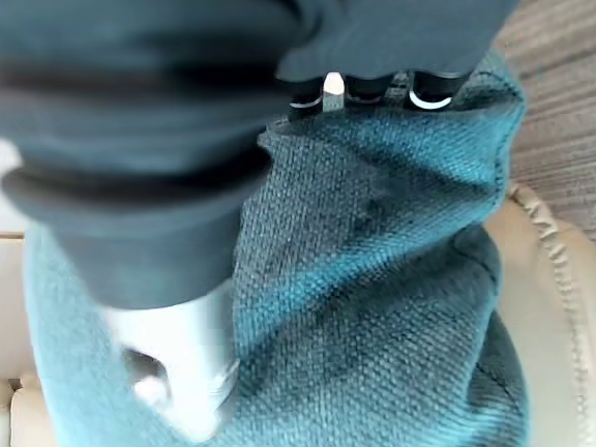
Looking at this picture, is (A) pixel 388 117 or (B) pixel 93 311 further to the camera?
(B) pixel 93 311

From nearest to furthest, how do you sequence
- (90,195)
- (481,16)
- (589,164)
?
1. (90,195)
2. (481,16)
3. (589,164)

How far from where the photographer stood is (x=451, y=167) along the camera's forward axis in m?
0.118

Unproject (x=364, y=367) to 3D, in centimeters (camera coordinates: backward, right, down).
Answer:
(-9.8, 2.0, 4.5)

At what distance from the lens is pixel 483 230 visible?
132 mm

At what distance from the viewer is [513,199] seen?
192 mm

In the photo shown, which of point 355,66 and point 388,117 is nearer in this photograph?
point 355,66

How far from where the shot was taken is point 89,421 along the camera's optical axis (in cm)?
16.2

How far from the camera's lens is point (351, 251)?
4.05 inches

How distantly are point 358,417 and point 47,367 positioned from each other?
0.200 metres

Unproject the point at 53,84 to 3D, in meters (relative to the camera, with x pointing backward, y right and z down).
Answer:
(-0.043, -0.032, -0.018)

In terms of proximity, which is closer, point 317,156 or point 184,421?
point 184,421

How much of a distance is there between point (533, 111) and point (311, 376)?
2.354ft

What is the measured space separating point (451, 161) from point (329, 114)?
0.046 meters

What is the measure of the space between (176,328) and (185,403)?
2.2 centimetres

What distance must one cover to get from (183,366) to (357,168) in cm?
8.2

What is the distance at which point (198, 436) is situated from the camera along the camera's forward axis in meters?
0.078

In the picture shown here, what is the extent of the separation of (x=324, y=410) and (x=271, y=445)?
0.87 inches

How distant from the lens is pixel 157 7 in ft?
0.133

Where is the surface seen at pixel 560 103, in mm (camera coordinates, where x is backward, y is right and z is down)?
(-596, 456, -206)

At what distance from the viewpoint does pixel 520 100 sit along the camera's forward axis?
13.5 cm

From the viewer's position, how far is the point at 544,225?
0.185 meters

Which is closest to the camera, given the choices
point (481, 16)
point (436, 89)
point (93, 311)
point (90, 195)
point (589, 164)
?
point (90, 195)
